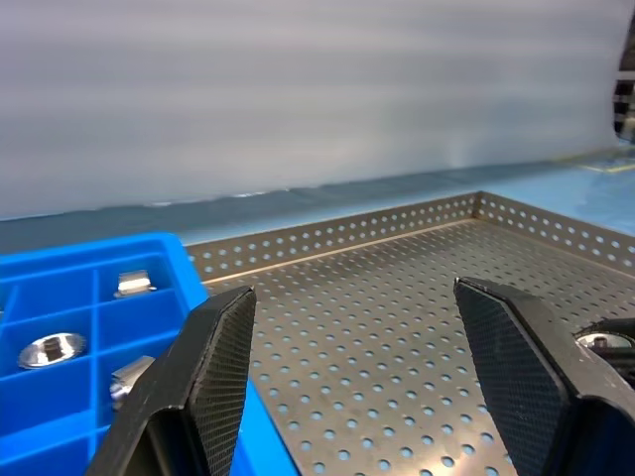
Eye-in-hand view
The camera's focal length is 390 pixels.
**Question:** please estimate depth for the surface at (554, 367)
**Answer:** Depth: 6.5 cm.

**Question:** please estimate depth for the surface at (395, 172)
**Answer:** Depth: 76.9 cm.

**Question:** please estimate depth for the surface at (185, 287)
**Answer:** Depth: 25.8 cm.

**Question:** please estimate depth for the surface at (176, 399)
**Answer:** Depth: 6.3 cm.

